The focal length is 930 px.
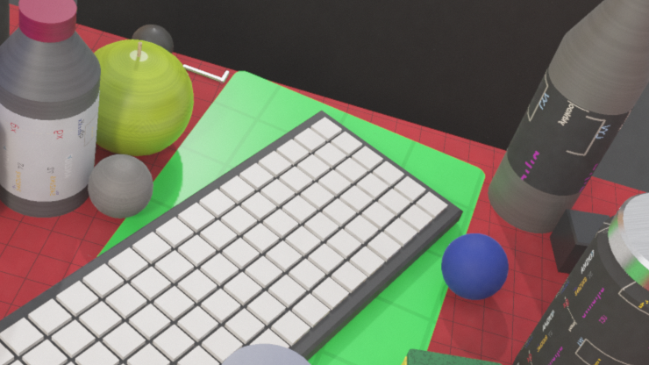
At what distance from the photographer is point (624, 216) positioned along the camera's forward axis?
1.536ft

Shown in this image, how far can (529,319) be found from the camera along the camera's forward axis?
60.6 cm

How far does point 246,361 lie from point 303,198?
35.8 cm

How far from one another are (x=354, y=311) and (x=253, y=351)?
30.4 centimetres

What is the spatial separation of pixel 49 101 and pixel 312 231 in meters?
0.18

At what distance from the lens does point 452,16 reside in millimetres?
1029

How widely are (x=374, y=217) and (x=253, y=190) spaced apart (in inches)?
3.22

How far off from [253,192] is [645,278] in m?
0.26

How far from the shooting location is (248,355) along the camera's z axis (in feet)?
0.85

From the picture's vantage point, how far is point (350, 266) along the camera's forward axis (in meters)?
0.58

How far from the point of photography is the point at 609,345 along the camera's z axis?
1.579ft

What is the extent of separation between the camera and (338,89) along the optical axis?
112.6cm

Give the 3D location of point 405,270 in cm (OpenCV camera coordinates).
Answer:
(5.3, 5.8, 61.0)

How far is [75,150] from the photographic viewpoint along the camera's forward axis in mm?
546

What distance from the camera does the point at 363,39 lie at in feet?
3.51

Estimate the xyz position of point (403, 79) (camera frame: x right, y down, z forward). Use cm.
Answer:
(9.4, -12.2, 109.8)

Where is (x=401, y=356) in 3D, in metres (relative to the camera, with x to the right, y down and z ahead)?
(0.046, 0.105, 0.561)
